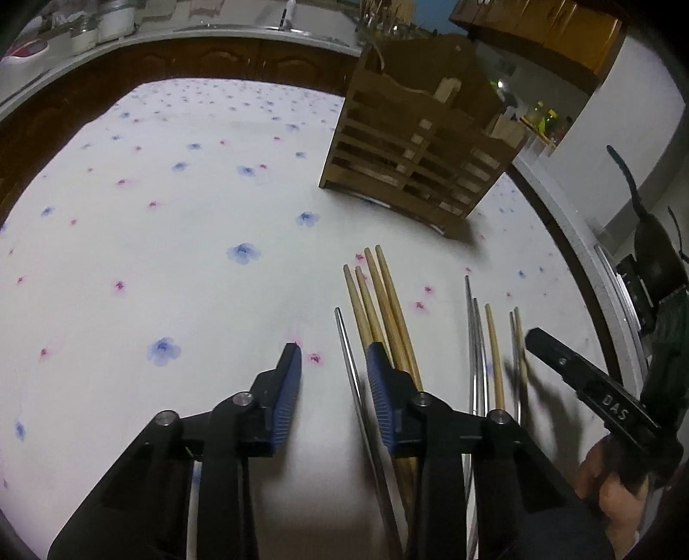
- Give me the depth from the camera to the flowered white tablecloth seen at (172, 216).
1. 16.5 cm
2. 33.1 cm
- 1
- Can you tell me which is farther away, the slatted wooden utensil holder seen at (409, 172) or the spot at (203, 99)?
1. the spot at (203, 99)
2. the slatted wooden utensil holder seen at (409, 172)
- 1
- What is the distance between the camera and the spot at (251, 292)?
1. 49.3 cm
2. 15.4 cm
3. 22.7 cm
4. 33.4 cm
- 2
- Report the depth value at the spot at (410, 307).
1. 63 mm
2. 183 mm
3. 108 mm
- 2
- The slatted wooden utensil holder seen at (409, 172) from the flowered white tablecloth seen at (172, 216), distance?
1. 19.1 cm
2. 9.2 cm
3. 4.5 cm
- 1
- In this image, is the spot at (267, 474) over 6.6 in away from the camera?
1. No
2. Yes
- 1
